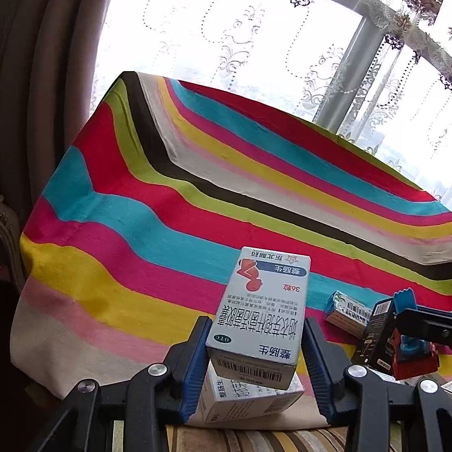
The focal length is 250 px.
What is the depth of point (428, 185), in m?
0.68
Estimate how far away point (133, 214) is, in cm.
26.0
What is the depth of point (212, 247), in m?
0.30
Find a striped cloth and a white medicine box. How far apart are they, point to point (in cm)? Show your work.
Striped cloth: at (187, 203), depth: about 34.6 cm
White medicine box: at (260, 309), depth: about 11.1 cm
Gap across the image: about 14.1 cm
Depth gap = 34.6 - 11.1 = 23.5 cm
Straight-line distance = sqrt(gap across the image^2 + depth gap^2) = sqrt(14.1^2 + 23.5^2) = 27.4 cm
